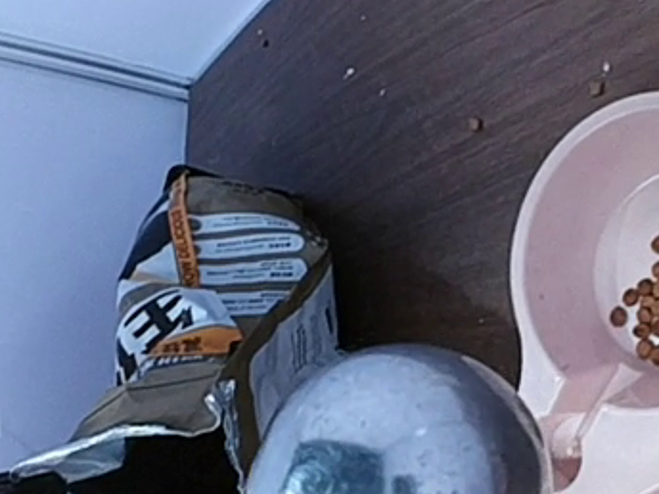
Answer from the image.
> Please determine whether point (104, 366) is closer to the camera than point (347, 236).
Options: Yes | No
No
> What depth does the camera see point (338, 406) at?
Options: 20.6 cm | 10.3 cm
10.3 cm
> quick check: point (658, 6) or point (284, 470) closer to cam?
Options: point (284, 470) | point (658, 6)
point (284, 470)
